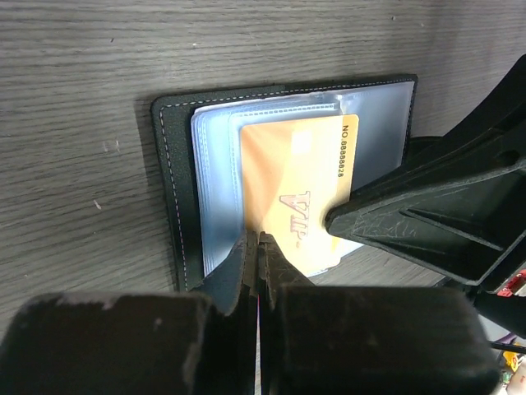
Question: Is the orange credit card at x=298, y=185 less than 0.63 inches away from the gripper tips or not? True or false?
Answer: false

